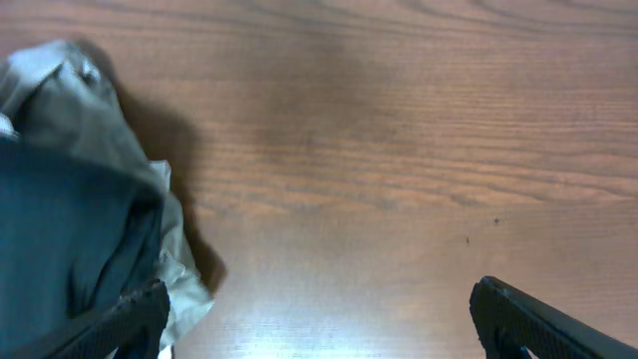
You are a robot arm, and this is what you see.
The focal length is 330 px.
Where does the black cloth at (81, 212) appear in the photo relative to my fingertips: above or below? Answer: Above
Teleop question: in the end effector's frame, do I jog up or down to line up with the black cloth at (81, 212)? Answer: Down
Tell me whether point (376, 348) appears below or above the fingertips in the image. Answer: Below
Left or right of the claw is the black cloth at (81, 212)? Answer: Left
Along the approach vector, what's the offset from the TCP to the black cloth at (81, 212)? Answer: 8.2 cm
